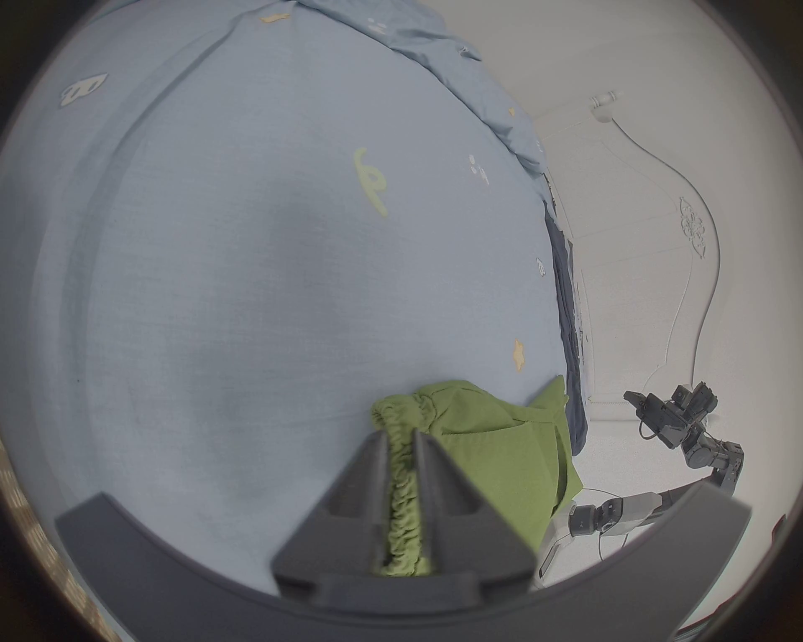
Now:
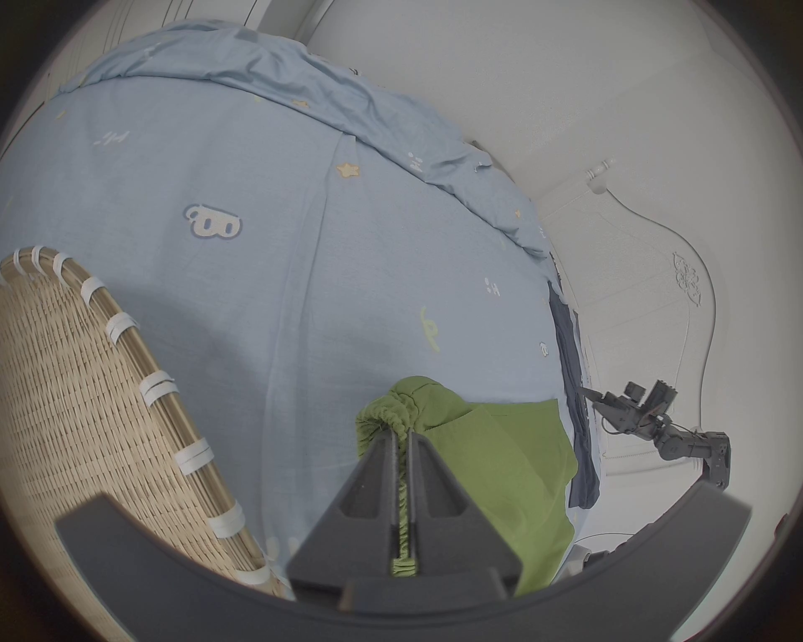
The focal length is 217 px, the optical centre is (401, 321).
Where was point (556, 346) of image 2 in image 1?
[551, 270]
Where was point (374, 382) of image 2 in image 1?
[227, 245]
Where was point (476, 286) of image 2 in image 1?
[456, 158]
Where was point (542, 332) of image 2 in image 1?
[538, 248]
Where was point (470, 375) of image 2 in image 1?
[446, 268]
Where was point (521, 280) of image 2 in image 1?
[515, 184]
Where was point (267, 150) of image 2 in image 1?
out of view
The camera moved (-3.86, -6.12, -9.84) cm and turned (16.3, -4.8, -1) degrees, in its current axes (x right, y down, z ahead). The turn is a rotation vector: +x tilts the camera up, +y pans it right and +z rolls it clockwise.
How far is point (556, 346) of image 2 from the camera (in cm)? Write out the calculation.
Same point in image 1: (551, 270)
Lens distortion: too large to triangulate
Depth by eye ≈ 52.7 cm
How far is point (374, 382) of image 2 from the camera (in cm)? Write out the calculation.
Same point in image 1: (227, 245)
Lens distortion: too large to triangulate
Depth by eye ≈ 17.8 cm
